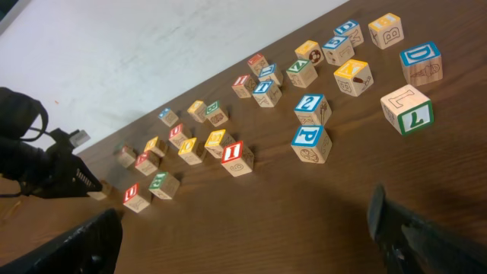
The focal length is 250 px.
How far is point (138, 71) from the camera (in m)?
0.631
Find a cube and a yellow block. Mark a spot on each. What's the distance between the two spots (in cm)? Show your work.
Cube: at (312, 141), depth ≈ 25.7 cm
Yellow block: at (389, 18), depth ≈ 32.5 cm
Difference across the image ≈ 20.4 cm
Depth difference = 32.5 - 25.7 = 6.8 cm
Straight-line distance = √(difference across the image² + depth difference²) = √(20.4² + 6.8²) = 21.5 cm
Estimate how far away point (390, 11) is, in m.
0.391
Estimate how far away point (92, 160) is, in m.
0.711
